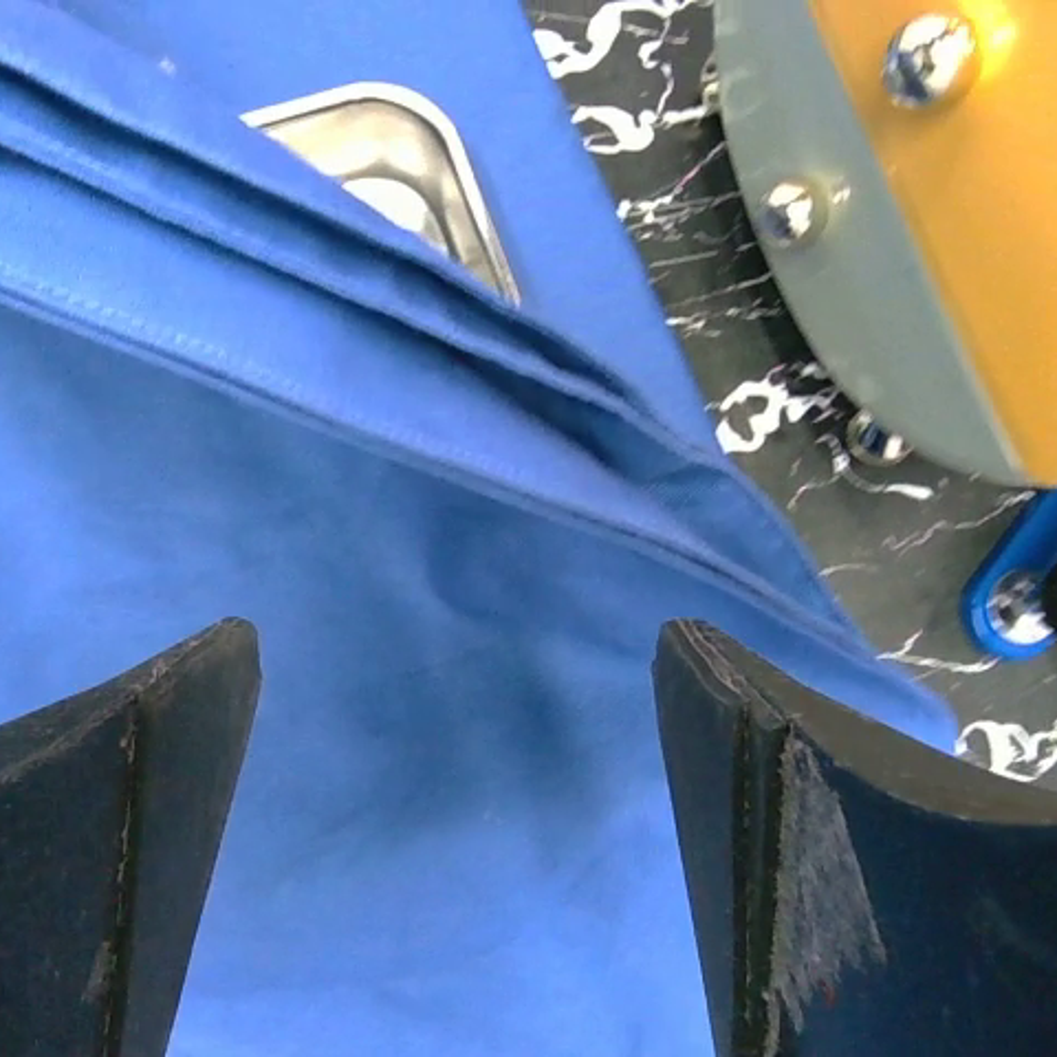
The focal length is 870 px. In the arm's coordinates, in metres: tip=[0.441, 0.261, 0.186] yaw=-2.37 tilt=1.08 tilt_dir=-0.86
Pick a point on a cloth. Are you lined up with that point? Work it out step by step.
Cloth: pixel (155, 390)
Spot straight below the gripper: (418, 667)
Offset right in the picture ≈ -0.084 m
Offset up in the picture ≈ 0.086 m
Picture right, in the arm's axes = (cos(yaw), sin(yaw)) = (cos(-2.37), sin(-2.37)) = (-0.717, -0.697)
Picture up, in the arm's axes = (-sin(yaw), cos(yaw)) = (0.697, -0.717)
Move = offset right × picture right + offset up × picture up = -0.084 × (-0.717, -0.697) + 0.086 × (0.697, -0.717) = (0.120, -0.003) m
Goal = tip + move = (0.441, 0.261) + (0.120, -0.003) = (0.561, 0.258) m
Length of the move = √(0.120² + (-0.003)²) = 0.120 m
Lined up (within 0.02 m)? 0.120 ≥ 0.02, so no
